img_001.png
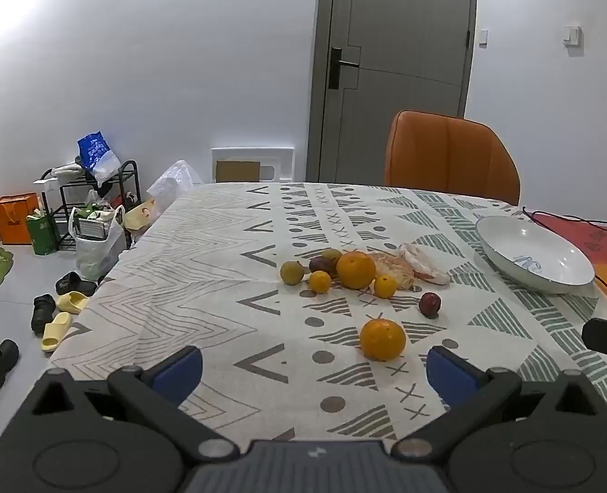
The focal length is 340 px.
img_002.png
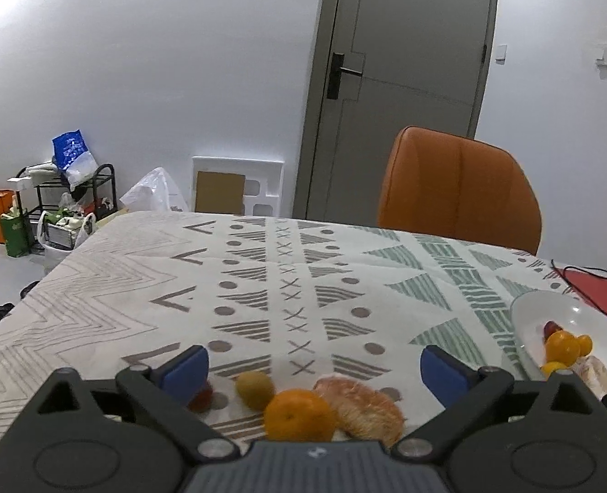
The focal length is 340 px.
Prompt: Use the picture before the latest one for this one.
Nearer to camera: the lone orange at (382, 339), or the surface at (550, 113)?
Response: the lone orange at (382, 339)

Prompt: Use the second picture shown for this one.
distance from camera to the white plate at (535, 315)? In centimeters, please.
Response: 30.5 cm

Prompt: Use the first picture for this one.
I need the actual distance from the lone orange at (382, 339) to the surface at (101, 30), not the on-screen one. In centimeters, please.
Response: 213.8 cm

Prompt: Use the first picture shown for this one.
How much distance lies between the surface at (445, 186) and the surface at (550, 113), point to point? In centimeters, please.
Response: 67.2 cm

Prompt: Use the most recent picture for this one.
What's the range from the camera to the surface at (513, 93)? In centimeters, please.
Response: 122.7 cm

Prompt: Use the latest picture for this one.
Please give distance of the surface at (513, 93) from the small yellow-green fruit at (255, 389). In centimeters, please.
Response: 163.5 cm

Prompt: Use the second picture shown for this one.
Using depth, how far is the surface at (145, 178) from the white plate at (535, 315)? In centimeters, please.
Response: 160.2 cm

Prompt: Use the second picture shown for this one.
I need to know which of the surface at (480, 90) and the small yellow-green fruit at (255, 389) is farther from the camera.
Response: the surface at (480, 90)

